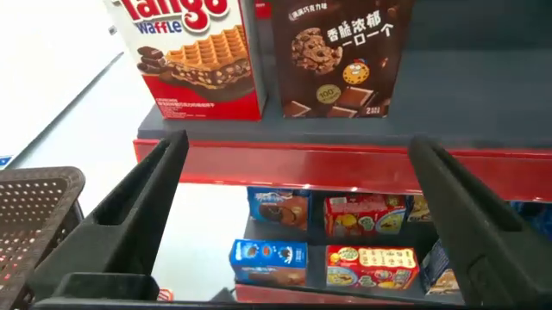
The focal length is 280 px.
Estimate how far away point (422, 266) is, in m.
0.508
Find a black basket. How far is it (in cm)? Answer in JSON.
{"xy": [40, 213], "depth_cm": 34.9}
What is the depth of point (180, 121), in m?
0.262
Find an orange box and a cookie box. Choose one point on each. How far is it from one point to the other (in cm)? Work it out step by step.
Orange box: at (363, 214), depth ≈ 53.5 cm
Cookie box: at (363, 266), depth ≈ 46.6 cm
Offset in the image plane ≈ 7.5 cm
Depth offset = 53.5 - 46.6 = 6.9 cm
Total distance = sqrt(offset in the image plane^2 + depth offset^2) = sqrt(7.5^2 + 6.9^2) = 10.2 cm
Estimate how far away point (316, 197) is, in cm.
59.0
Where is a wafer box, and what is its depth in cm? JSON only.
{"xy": [192, 44], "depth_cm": 20.5}
